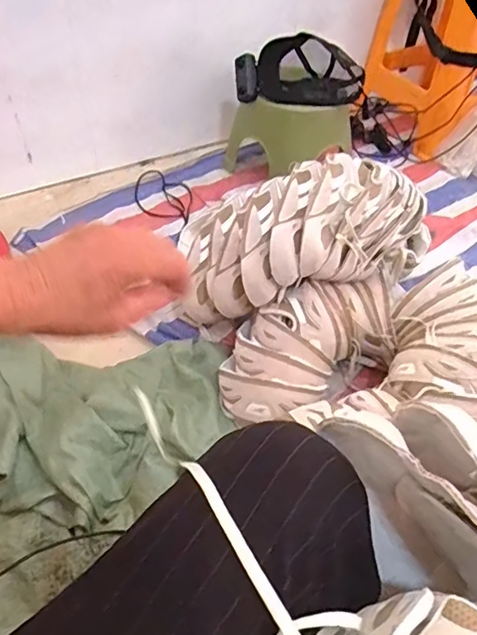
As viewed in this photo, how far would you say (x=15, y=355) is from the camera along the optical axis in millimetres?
1031

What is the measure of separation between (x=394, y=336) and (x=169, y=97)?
106.1 cm

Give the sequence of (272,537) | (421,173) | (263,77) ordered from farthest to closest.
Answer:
1. (421,173)
2. (263,77)
3. (272,537)

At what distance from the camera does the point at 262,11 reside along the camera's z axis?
1.444 meters

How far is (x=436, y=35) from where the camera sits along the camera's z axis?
140.8 cm

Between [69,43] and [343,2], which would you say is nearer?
[69,43]

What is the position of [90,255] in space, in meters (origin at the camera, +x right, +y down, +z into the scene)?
(-0.093, -0.039, 0.335)

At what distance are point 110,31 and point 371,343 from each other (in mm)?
1109

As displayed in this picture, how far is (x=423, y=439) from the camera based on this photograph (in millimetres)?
444

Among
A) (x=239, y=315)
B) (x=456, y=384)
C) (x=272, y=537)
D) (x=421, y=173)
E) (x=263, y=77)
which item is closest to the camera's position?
(x=272, y=537)

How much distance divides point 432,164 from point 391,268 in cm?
59.0

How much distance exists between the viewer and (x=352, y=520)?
15.14 inches

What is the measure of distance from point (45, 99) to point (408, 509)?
1.370 metres

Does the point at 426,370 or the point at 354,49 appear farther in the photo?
the point at 354,49

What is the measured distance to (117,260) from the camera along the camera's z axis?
33.3 cm

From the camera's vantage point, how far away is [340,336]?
0.900 meters

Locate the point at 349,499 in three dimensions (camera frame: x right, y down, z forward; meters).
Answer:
(0.080, 0.131, 0.380)

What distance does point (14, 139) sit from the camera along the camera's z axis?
145.5 cm

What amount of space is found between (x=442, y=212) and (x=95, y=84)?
1003 millimetres

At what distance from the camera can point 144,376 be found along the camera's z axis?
3.019 ft

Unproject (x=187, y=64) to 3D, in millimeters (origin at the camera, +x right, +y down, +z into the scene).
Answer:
(-146, -723, 1528)

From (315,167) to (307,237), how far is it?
0.132 m
